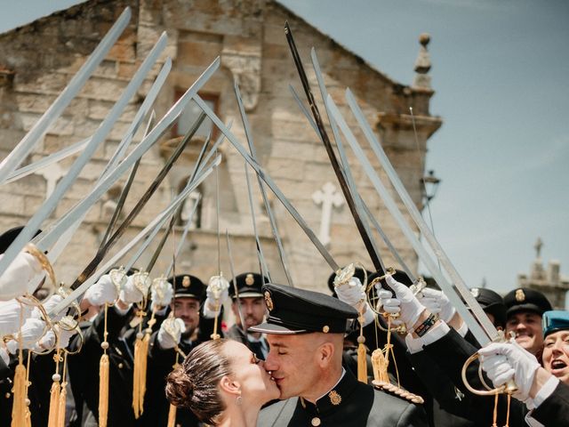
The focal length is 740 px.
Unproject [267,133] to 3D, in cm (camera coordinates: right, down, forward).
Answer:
(-33, -150, 1405)

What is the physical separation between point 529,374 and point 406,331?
76 cm

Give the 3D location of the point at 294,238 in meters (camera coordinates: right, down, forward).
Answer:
(0.19, 0.46, 13.59)

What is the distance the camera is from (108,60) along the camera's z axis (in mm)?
13547

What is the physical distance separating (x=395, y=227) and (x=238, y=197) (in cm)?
296

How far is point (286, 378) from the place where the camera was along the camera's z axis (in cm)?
321

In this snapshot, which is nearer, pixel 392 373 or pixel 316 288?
pixel 392 373

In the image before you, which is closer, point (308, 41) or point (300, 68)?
point (300, 68)

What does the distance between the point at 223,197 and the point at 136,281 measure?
884 cm

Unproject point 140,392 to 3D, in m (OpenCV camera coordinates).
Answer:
(-1.13, 1.40, 5.80)

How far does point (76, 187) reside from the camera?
42.9 ft

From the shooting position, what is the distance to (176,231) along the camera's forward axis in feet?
41.3

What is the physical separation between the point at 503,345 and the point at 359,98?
11.9 m

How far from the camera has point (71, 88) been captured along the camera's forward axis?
8.71 ft

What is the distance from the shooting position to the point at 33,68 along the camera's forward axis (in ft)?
43.9

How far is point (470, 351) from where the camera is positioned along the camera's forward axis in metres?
3.19

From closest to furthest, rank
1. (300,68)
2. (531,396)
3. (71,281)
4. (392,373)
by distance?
(531,396)
(300,68)
(392,373)
(71,281)

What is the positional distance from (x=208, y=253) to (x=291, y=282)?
27.6 ft

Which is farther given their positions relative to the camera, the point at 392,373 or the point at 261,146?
the point at 261,146

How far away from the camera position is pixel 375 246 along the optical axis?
3650 millimetres

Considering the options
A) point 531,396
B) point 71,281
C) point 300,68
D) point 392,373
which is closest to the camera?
point 531,396

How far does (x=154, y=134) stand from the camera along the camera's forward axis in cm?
327

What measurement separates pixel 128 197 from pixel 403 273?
8.99 metres
